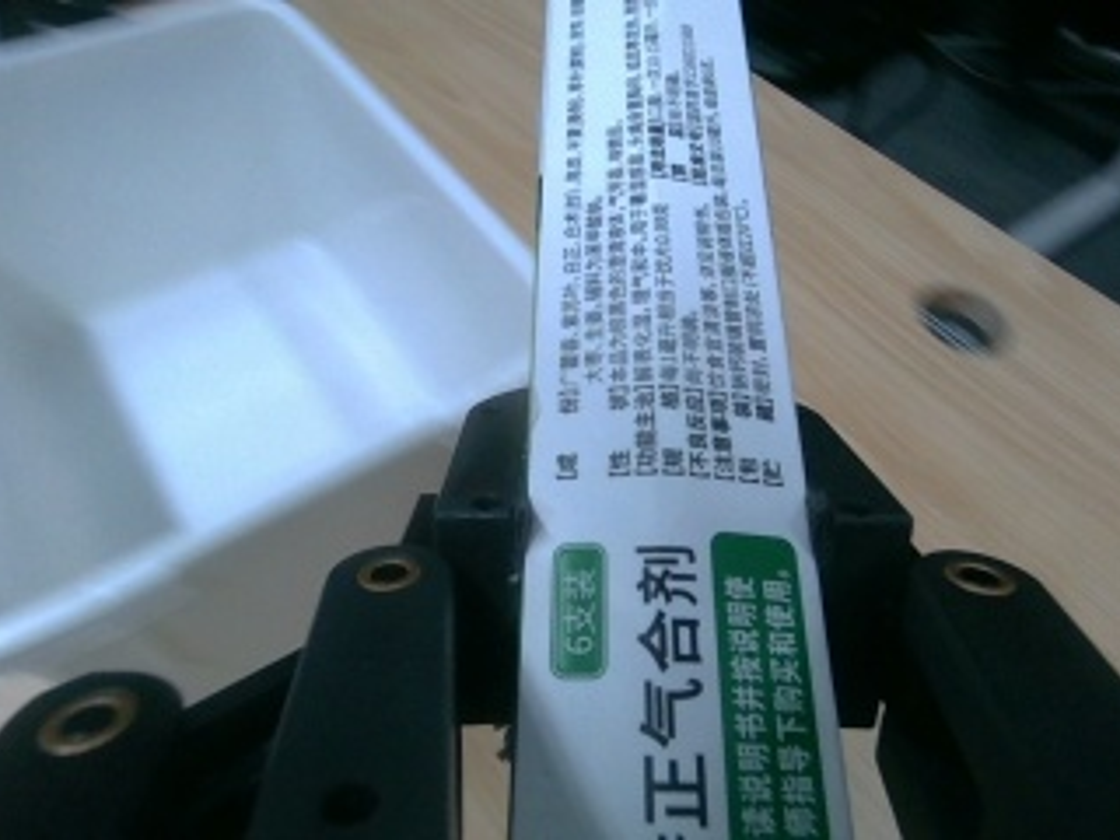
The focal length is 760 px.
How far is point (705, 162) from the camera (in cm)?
9.8
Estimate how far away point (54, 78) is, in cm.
28.9
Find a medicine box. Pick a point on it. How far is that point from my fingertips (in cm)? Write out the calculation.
Where the fingertips would meet: at (622, 463), depth: about 11.2 cm
Medicine box: at (645, 351), depth: about 8.6 cm
Ahead = object depth - fingertip depth = 8.6 - 11.2 = -2.6 cm
Right of the fingertips: about 0.1 cm
Down from the fingertips: about -1.4 cm
Straight-line distance = sqrt(ahead^2 + right^2 + down^2) = sqrt((-2.6)^2 + 0.1^2 + (-1.4)^2) = 3.0 cm
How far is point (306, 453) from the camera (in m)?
0.340
